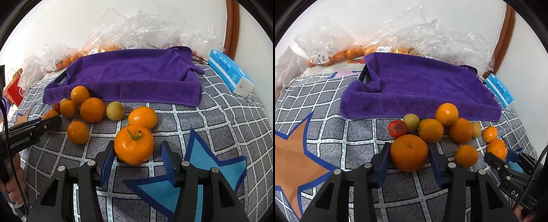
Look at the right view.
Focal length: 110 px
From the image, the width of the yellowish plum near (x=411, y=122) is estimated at 1.8cm.
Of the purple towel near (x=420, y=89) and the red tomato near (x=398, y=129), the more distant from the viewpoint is the purple towel.
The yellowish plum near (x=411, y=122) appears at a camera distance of 13.4cm.
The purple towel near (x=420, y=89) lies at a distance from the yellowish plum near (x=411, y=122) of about 10.2cm.
